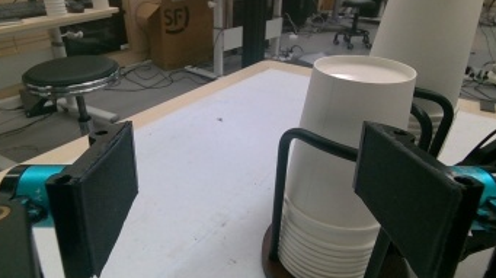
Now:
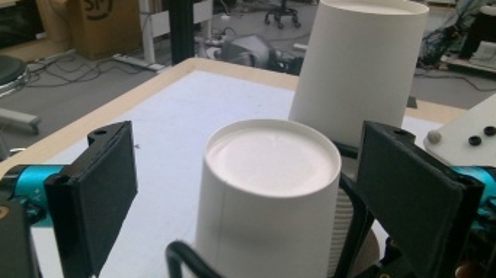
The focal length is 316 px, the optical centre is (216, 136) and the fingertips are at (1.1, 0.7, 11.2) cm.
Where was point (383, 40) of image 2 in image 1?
[446, 2]
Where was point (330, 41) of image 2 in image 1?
[401, 6]
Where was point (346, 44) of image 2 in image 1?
[415, 7]
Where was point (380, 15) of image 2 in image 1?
out of view
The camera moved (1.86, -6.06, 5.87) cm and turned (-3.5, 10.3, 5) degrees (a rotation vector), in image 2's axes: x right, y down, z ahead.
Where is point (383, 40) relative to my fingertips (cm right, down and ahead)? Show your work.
In image 1: (446, 2)
Lens distortion: small
With the camera's turn undone = (446, 2) rotated by (3.5, -10.3, -5) degrees = (362, -22)
Shift in y = -22 - 40 = -62 px
Pixels from centre = -22 - 136 = -158 px
Depth = (focal length · move down - pixels from centre · move ahead) / shift = (316 · (-6.06) - (-158) · 5.87) / (-62) = (-1914.96 - (-927.46)) / (-62) = -987.5 / (-62) = 15.9 cm
Right of the camera = (x - centre x) · depth / focal length = (383 - 216) · 15.9 / 316 = 8.4 cm
Down from the camera = (y - centre y) · depth / focal length = (40 - 136) · 15.9 / 316 = -4.8 cm
Offset = (right, down, depth) - fingertips = (8.4, -4.8, 15.9) - (1.1, 0.7, 11.2) = (7.3, -5.5, 4.7) cm
Would closing now pinch that exact spot? no
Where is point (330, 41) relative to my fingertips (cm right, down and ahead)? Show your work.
In image 1: (401, 6)
Lens distortion: small
With the camera's turn undone = (401, 6) rotated by (3.5, -10.3, -5) degrees = (323, -18)
Shift in y = -18 - 41 = -59 px
Pixels from centre = -18 - 136 = -154 px
Depth = (focal length · move down - pixels from centre · move ahead) / shift = (316 · (-6.06) - (-154) · 5.87) / (-59) = (-1914.96 - (-903.98)) / (-59) = -1010.98 / (-59) = 17.1 cm
Right of the camera = (x - centre x) · depth / focal length = (330 - 216) · 17.1 / 316 = 6.2 cm
Down from the camera = (y - centre y) · depth / focal length = (41 - 136) · 17.1 / 316 = -5.1 cm
Offset = (right, down, depth) - fingertips = (6.2, -5.1, 17.1) - (1.1, 0.7, 11.2) = (5.1, -5.8, 5.9) cm
Would closing now pinch that exact spot? no
